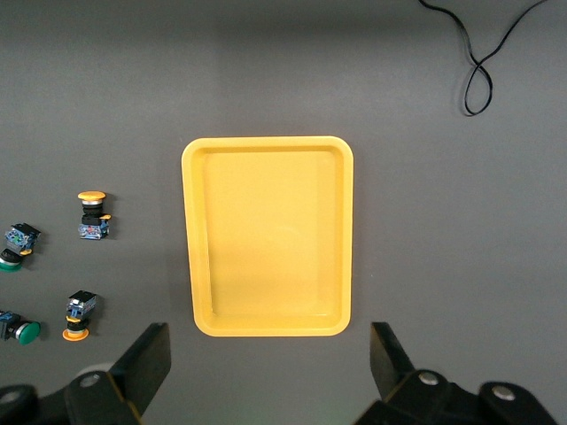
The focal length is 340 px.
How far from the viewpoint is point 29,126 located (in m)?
0.558

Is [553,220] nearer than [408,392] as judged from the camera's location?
No

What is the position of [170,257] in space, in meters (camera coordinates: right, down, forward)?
(-0.201, 0.075, 0.595)

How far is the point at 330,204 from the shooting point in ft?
1.855

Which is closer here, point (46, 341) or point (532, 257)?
point (532, 257)

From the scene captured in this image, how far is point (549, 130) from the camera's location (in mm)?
536

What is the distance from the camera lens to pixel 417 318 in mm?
604

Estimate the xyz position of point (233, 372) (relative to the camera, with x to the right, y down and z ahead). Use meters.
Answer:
(-0.098, 0.296, 0.636)

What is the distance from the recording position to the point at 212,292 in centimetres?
60.2

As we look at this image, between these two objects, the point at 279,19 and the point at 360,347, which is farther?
the point at 360,347

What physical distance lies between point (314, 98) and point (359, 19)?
132 mm

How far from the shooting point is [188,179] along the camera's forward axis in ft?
1.751

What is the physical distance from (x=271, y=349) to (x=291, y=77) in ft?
1.542

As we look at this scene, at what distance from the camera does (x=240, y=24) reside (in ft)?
1.701

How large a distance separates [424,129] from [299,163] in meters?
0.204

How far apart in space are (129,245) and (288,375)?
372mm

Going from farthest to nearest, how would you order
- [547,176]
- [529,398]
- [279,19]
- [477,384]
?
[477,384] → [547,176] → [279,19] → [529,398]

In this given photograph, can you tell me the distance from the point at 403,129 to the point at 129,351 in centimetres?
51.6

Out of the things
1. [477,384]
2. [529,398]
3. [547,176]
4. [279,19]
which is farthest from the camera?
[477,384]

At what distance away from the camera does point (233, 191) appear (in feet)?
1.854

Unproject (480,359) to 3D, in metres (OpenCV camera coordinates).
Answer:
(0.354, 0.266, 0.617)

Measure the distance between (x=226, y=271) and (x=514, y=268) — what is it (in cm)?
49.4

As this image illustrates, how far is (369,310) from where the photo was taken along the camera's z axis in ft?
1.980
